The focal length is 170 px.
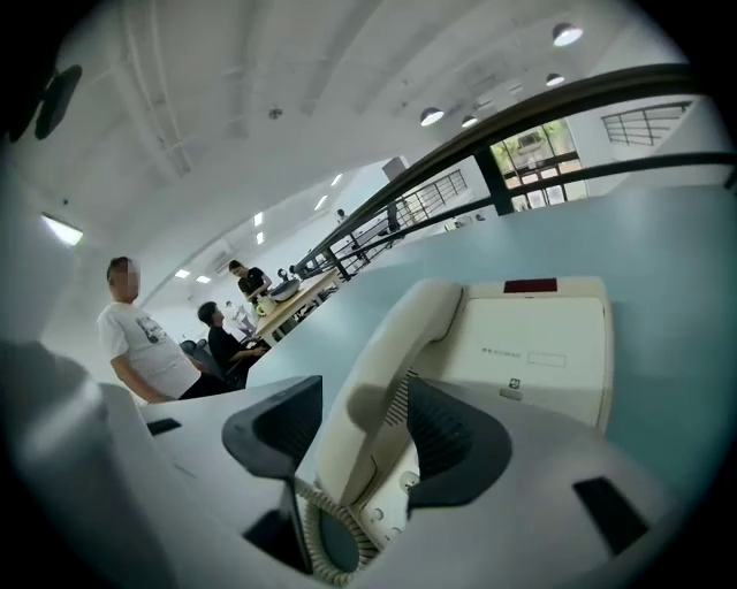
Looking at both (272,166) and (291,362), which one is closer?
(291,362)

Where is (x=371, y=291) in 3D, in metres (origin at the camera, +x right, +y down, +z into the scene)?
(0.008, 0.000, 0.529)

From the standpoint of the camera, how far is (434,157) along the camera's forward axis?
50.1cm

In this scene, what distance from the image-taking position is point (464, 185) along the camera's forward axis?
20.064 feet

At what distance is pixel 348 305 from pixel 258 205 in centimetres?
311.1

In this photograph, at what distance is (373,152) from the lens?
363.2 cm

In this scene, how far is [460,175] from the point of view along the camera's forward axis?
589.4cm

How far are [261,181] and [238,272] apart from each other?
1.77 metres

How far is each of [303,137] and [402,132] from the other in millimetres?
3071

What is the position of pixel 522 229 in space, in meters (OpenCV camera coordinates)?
(0.333, -0.135, 0.294)

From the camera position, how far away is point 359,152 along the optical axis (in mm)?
3437

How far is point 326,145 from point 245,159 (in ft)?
5.45

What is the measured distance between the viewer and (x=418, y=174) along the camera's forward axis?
1.912 ft

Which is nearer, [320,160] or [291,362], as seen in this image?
[291,362]

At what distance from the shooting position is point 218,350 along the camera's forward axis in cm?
133.8

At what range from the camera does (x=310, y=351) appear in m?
0.42

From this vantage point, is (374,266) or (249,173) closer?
(374,266)

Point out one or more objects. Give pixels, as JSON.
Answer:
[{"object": "cord", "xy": [313, 542]}, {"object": "handset", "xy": [392, 346]}]
